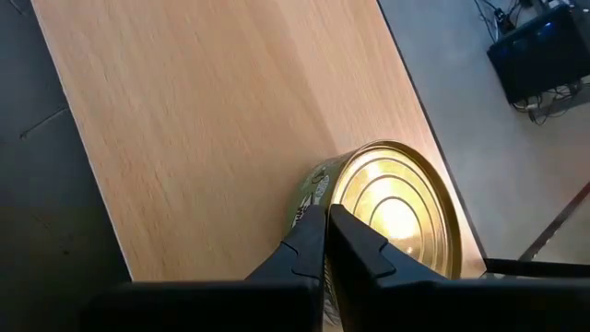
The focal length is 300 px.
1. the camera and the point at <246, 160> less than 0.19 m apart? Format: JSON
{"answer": true}
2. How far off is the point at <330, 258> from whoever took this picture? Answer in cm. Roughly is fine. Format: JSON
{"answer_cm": 9}
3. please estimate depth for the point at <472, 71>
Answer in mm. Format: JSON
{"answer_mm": 1990}
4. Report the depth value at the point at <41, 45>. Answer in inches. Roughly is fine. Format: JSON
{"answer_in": 5}
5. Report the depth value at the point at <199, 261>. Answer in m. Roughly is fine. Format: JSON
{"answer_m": 0.13}
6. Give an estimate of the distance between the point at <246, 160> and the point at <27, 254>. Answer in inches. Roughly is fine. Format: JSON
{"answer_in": 4}
